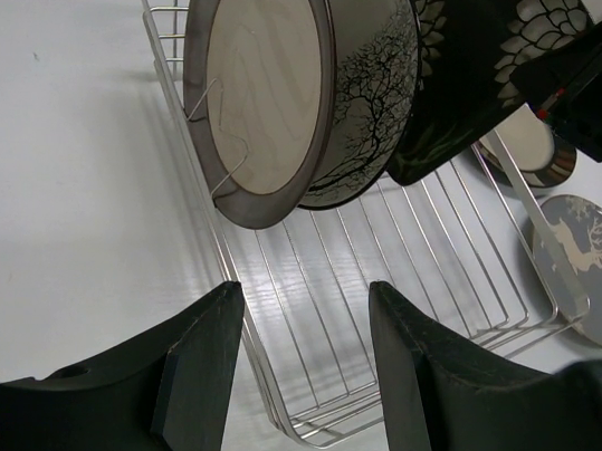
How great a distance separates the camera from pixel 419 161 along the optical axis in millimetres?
378

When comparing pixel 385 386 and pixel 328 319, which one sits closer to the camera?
pixel 385 386

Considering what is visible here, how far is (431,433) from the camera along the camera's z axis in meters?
0.065

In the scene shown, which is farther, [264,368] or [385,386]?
[264,368]

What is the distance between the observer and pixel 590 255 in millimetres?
565

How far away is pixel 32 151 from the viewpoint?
39.0 cm

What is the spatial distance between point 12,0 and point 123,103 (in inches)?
5.90

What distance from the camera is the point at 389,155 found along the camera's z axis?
32.9 centimetres

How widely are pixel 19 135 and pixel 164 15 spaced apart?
0.709 feet

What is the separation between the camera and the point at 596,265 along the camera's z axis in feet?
1.840

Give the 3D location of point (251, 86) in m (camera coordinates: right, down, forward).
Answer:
(-0.037, -0.107, 0.342)

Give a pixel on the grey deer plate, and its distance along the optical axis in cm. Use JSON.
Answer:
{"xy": [598, 269], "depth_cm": 55.8}

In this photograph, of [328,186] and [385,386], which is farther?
[328,186]

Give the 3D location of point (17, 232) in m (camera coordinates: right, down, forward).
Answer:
(-0.227, 0.006, 0.358)

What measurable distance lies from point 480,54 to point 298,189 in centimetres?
17.6

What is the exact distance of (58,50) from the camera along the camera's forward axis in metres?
0.441

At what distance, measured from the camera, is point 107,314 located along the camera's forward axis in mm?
353

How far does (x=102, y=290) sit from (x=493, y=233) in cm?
43.6
